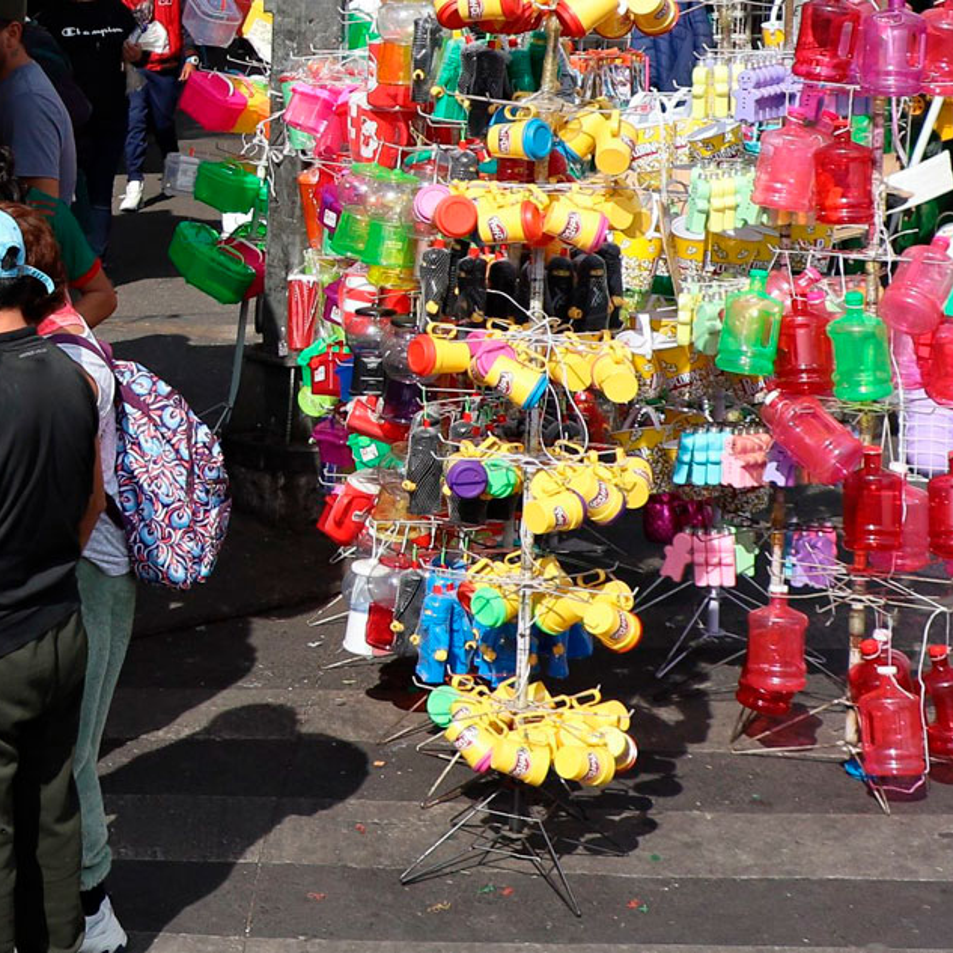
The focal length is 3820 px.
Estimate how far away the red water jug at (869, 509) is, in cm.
1100.0
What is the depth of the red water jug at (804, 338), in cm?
1075.8
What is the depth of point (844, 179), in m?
10.609
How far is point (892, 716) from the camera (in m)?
11.133
